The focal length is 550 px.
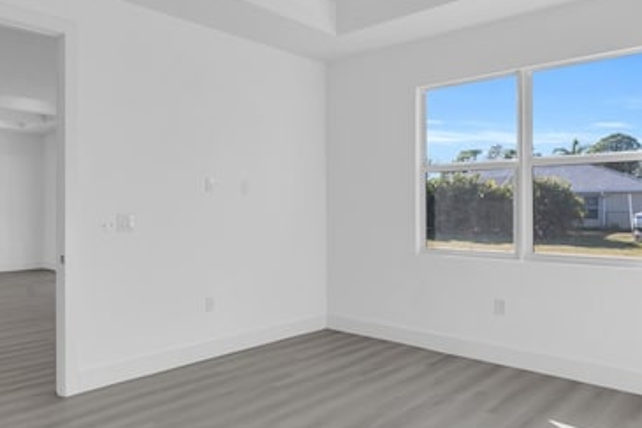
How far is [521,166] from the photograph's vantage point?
4.47m

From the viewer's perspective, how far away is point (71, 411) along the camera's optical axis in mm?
3234

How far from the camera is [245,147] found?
4.81 meters

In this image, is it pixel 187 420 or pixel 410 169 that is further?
pixel 410 169

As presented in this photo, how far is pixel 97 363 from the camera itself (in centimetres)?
367

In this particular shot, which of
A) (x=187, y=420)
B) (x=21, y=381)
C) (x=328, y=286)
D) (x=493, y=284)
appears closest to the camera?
(x=187, y=420)

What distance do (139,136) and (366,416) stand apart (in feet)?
8.16

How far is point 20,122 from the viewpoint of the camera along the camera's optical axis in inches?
376

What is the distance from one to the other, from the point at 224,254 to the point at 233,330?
0.66 metres

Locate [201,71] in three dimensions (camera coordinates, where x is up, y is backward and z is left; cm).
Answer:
(117, -440, 99)

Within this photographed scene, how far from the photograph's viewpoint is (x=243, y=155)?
4.80m

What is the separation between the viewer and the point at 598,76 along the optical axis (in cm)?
411

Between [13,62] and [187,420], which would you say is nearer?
[187,420]

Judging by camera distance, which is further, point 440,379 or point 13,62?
point 13,62

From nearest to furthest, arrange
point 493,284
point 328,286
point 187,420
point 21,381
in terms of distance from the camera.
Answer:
1. point 187,420
2. point 21,381
3. point 493,284
4. point 328,286

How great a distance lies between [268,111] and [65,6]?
79.0 inches

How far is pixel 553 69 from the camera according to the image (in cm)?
431

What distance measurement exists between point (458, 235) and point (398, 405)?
1.86m

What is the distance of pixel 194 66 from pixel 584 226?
323 cm

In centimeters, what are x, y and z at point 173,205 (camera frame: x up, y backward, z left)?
(7, -419, 117)

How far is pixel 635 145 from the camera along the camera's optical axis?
395cm

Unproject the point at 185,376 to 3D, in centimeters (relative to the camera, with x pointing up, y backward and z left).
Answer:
(-119, -397, 101)

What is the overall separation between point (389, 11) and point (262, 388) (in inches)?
118
